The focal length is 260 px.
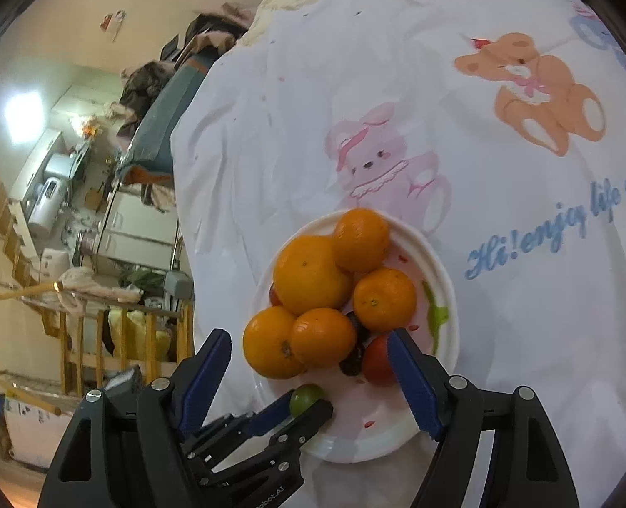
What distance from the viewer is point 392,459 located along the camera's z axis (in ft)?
0.445

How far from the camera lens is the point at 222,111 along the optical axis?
452mm

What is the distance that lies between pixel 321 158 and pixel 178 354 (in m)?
1.560

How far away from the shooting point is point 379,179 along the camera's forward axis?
0.201 m

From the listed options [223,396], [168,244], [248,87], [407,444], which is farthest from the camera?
[168,244]

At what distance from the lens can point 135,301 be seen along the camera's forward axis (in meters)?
1.155

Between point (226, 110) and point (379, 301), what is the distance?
0.499m

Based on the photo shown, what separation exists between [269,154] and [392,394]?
304 mm

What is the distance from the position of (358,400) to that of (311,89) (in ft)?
1.167

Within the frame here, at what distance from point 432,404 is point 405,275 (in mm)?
104

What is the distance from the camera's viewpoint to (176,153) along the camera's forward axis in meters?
0.425

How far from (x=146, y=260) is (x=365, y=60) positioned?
8.109 ft

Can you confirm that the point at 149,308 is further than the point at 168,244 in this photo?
No

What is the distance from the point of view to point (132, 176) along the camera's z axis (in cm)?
39.9

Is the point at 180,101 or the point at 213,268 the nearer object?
the point at 213,268

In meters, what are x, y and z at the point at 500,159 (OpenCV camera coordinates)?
(0.122, -0.063, 0.126)

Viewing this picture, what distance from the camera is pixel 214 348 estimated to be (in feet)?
0.303

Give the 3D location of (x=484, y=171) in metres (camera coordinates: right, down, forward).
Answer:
(0.112, -0.056, 0.135)

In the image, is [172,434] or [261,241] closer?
[172,434]

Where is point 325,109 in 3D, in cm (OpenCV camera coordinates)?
(1.5, -17.4, 27.3)

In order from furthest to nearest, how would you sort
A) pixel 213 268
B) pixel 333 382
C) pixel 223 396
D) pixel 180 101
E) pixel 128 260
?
pixel 128 260, pixel 180 101, pixel 213 268, pixel 223 396, pixel 333 382

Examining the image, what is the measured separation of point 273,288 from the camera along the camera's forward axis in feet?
0.764

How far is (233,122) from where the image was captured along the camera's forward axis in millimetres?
445
